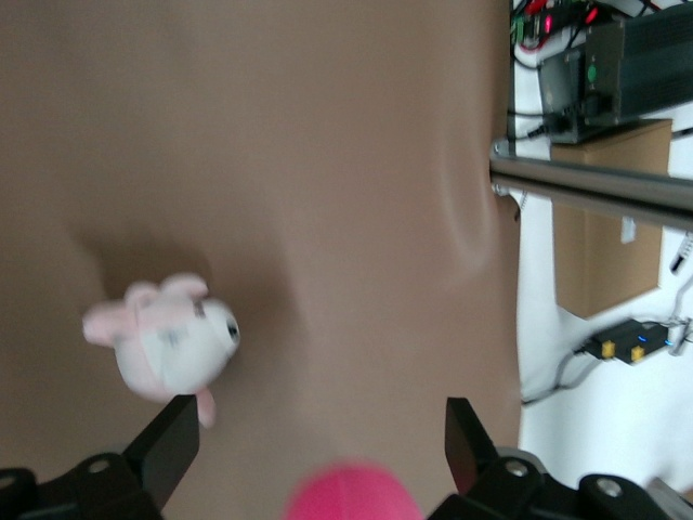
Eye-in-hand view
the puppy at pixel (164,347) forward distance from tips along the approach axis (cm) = 22.7
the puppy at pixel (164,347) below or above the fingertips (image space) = above
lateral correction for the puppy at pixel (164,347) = left
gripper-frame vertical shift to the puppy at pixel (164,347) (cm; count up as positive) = -3.6
